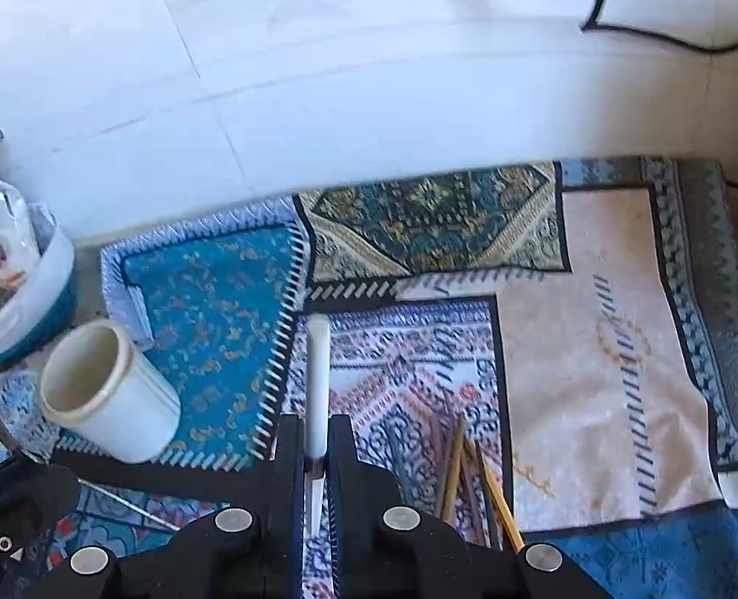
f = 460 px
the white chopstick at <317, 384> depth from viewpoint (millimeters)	109
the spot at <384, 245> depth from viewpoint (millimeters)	434
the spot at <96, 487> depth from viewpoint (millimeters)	314
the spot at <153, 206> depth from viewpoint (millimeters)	443
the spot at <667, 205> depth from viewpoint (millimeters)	350
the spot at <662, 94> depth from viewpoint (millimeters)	303
